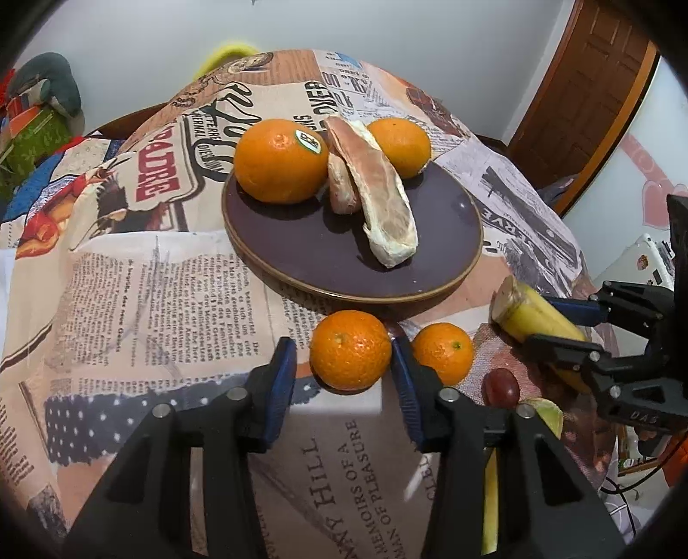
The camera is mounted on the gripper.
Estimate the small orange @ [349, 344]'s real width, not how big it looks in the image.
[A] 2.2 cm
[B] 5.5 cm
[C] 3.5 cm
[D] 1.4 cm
C

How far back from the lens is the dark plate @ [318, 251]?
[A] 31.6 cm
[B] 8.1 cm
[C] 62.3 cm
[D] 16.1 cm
D

